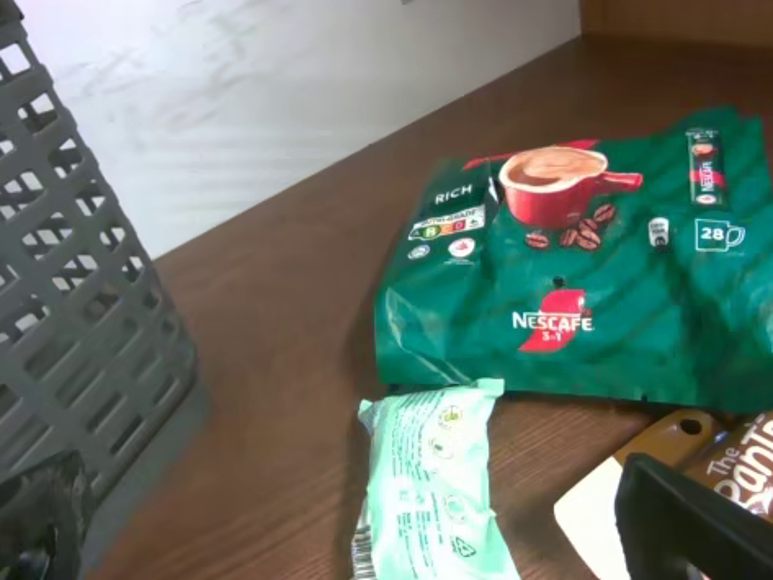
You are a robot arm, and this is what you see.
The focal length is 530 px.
Robot, is the pale green packet under 2.6 in from your finger tips? Answer yes or no. Answer: No
